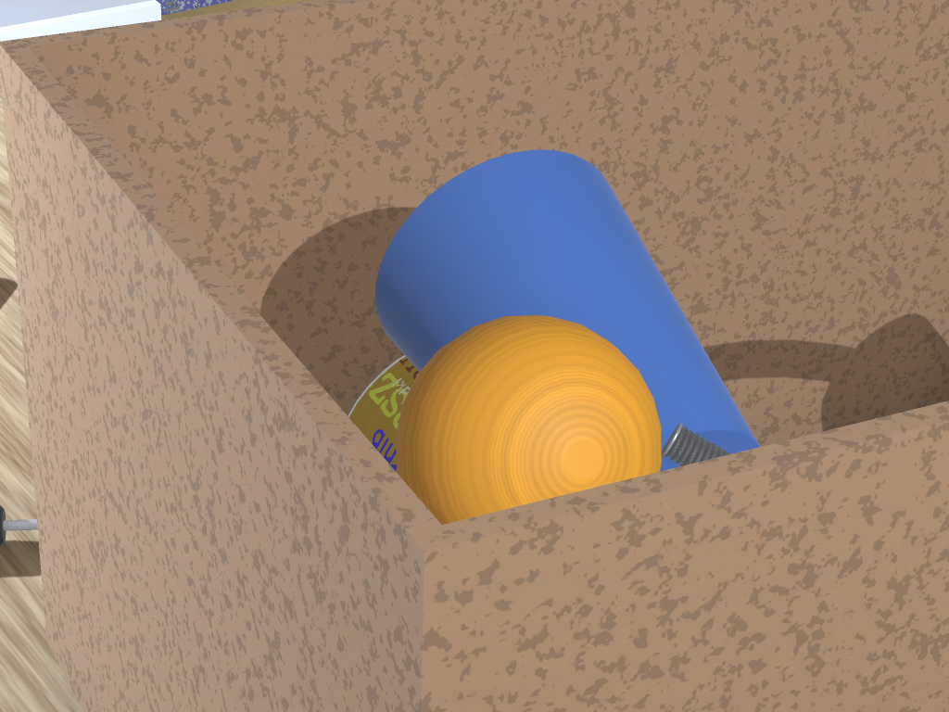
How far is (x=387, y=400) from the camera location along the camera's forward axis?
0.68 metres

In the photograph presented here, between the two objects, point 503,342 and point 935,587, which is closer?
point 935,587

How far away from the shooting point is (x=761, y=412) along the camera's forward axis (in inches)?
33.09

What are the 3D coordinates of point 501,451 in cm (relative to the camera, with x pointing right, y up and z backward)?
(0.7, -2.3, -51.3)

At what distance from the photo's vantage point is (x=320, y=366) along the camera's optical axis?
0.74 meters

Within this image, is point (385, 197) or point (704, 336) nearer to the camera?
point (385, 197)

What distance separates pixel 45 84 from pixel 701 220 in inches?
10.64

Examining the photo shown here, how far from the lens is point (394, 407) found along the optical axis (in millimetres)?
680

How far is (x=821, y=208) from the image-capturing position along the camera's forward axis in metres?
0.81

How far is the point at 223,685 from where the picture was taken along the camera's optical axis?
550 mm

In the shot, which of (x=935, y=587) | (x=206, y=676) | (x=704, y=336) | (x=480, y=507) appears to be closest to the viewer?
(x=935, y=587)

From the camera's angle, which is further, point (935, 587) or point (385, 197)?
point (385, 197)

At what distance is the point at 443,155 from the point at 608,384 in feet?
0.70

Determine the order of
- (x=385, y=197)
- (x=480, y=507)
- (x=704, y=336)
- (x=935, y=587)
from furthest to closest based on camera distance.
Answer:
1. (x=704, y=336)
2. (x=385, y=197)
3. (x=480, y=507)
4. (x=935, y=587)

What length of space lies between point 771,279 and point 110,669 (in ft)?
0.98

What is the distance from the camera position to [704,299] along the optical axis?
0.80m

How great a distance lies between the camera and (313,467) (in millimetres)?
453

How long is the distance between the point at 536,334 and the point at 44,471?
0.764 ft

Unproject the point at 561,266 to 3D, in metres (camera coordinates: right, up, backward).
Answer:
(0.025, 0.025, -0.605)

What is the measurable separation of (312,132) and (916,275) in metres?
0.28

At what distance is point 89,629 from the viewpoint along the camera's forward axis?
0.68m

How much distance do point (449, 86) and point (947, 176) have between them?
22.7 centimetres

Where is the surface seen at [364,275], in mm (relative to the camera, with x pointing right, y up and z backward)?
(-37, 27, -728)
